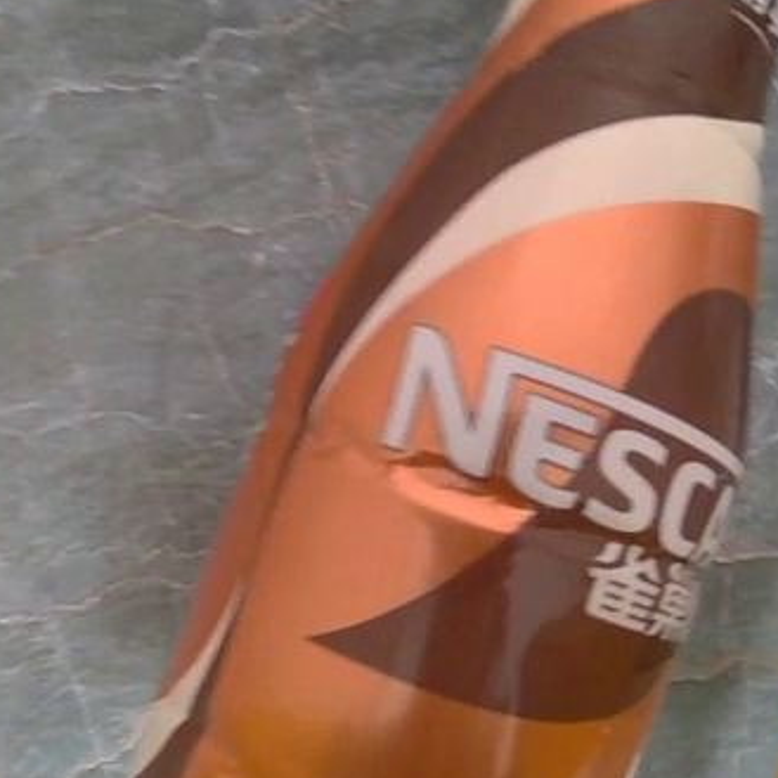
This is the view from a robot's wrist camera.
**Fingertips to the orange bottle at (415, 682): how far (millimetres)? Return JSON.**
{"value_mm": 12}

